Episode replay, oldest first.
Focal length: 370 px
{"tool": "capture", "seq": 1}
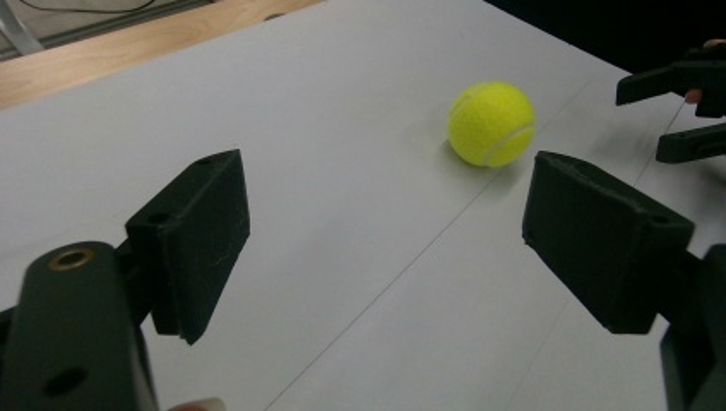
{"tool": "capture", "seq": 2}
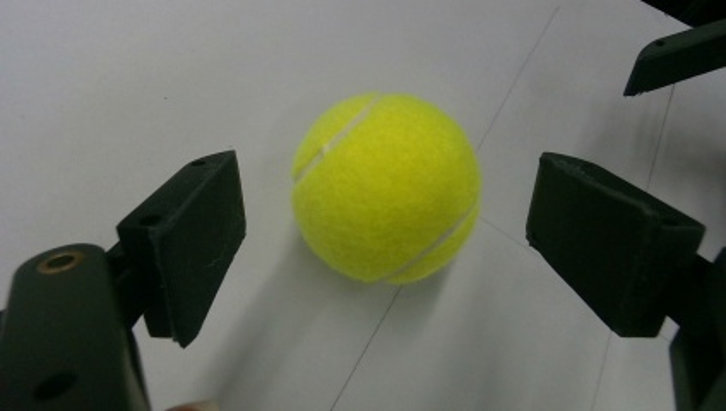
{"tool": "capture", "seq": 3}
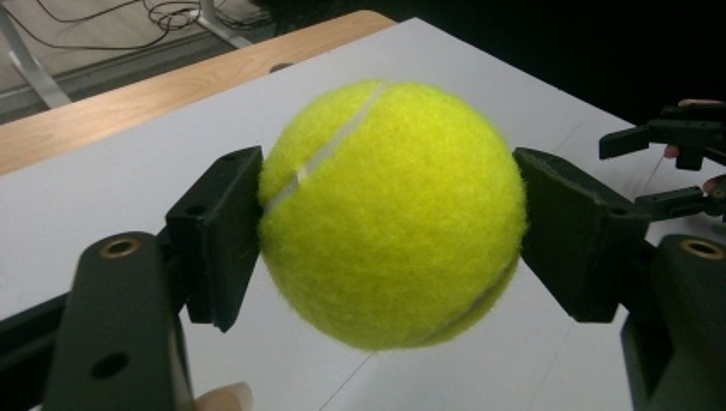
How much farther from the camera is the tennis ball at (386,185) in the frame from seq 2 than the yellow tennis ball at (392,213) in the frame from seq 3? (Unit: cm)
2.6 centimetres.
